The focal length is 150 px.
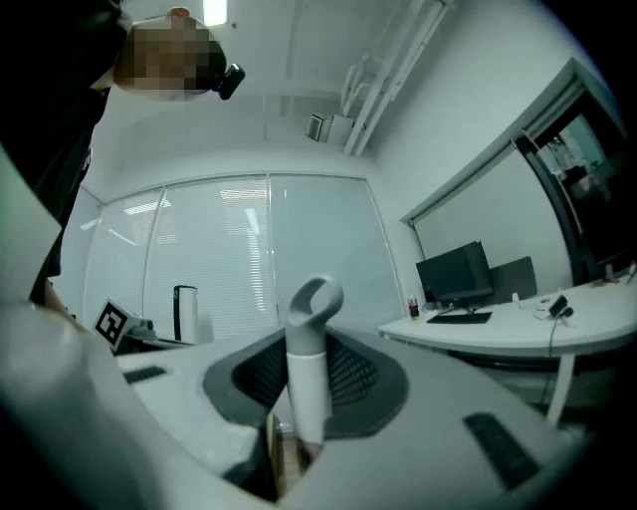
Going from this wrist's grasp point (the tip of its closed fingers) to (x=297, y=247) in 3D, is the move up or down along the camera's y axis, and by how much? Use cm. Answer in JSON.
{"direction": "up", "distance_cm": 12.2}

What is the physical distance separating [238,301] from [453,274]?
162.4 centimetres

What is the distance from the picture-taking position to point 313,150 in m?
1.638

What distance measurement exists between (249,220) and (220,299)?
69.1 centimetres

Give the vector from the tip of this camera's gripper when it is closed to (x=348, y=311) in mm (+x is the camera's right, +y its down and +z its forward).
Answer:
(294, 406, 1076)

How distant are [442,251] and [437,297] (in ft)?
1.577

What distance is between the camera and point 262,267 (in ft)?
3.762

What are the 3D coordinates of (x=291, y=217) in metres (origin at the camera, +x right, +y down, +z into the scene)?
(-0.208, -0.344, 1.324)

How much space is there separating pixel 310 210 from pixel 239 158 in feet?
3.367

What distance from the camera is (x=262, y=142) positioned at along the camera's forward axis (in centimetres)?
153.1

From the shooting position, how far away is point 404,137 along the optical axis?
1233 mm

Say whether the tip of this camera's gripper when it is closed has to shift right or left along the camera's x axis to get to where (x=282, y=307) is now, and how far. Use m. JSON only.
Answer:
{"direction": "left", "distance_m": 0.235}

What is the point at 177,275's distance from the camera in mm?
982

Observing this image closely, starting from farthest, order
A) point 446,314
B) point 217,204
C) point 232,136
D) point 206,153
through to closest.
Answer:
1. point 232,136
2. point 206,153
3. point 217,204
4. point 446,314

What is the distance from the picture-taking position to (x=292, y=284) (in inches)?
45.55

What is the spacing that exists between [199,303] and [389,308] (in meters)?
1.612

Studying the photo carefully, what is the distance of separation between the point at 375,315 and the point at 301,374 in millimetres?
1342

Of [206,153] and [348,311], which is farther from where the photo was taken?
[206,153]

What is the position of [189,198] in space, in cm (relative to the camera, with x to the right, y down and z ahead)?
(-122.6, -56.2, 117.8)

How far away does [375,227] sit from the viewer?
1.486 metres

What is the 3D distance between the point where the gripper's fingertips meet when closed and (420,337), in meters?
0.998

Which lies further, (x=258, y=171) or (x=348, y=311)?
(x=258, y=171)

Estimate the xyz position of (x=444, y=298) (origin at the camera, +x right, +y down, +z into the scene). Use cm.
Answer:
(104.8, 34.3, 96.3)

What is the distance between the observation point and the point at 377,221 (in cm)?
151.5

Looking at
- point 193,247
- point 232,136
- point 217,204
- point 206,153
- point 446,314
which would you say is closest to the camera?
point 446,314

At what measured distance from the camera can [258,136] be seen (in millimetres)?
1552
